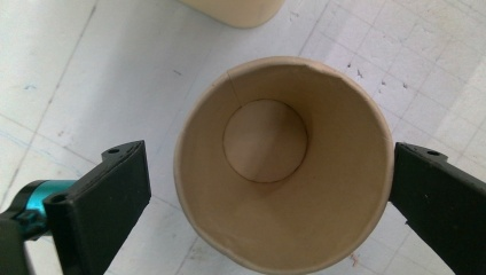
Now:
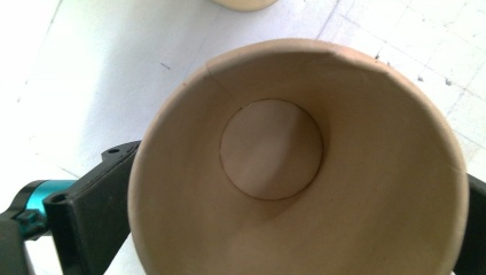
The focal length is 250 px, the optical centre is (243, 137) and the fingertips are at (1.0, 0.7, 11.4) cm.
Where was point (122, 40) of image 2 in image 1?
[140, 51]
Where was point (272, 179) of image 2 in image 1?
[266, 165]
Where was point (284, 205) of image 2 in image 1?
[277, 186]
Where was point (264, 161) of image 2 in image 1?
[259, 150]
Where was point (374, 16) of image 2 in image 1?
[346, 33]
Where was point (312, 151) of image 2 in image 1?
[299, 142]
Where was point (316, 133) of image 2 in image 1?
[302, 127]
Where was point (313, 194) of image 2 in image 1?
[300, 175]
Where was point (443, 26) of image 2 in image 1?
[399, 42]
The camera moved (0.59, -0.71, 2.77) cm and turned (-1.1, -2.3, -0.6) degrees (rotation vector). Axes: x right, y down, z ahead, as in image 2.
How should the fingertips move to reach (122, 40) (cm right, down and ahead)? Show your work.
Match in image 1: (140, 51)
Lens distortion: small
Corrected for the turn = (140, 51) rotated by (1.1, 2.3, 0.6) degrees = (152, 46)
Disparity in x = 152 − 122 = 30 px
Pixels from centre = 152 − 243 = -91 px
Depth = (focal length × move right − pixels from centre × move ahead) ÷ disparity = (250 × 0.59 − (-91) × 2.77) ÷ 30 = (147.5 − (-252.07)) ÷ 30 = 399.57 ÷ 30 = 13.3 cm
Right of the camera = (x − centre x) × depth ÷ focal length = (122 − 243) × 13.3 ÷ 250 = -6.4 cm
Down from the camera = (y − centre y) × depth ÷ focal length = (40 − 137) × 13.3 ÷ 250 = -5.2 cm
Offset = (right, down, depth) − fingertips = (-6.4, -5.2, 13.3) − (1.0, 0.7, 11.4) = (-7.4, -5.9, 1.9) cm
Would the fingertips close on that exact spot? no
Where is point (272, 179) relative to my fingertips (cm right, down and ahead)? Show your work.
Match in image 1: (266, 165)
Lens distortion: small
Corrected for the turn = (266, 165) rotated by (1.1, 2.3, 0.6) degrees = (276, 161)
Disparity in y = 161 − 179 = -18 px
Pixels from centre = 161 − 137 = 24 px
Depth = (focal length × move down − pixels from centre × move ahead) ÷ disparity = (250 × (-0.71) − 24 × 2.77) ÷ (-18) = (-177.5 − 66.48) ÷ (-18) = -243.98 ÷ (-18) = 13.6 cm
Right of the camera = (x − centre x) × depth ÷ focal length = (272 − 243) × 13.6 ÷ 250 = 1.6 cm
Down from the camera = (y − centre y) × depth ÷ focal length = (179 − 137) × 13.6 ÷ 250 = 2.3 cm
Offset = (right, down, depth) − fingertips = (1.6, 2.3, 13.6) − (1.0, 0.7, 11.4) = (0.6, 1.6, 2.2) cm
Would the fingertips close on that exact spot? no
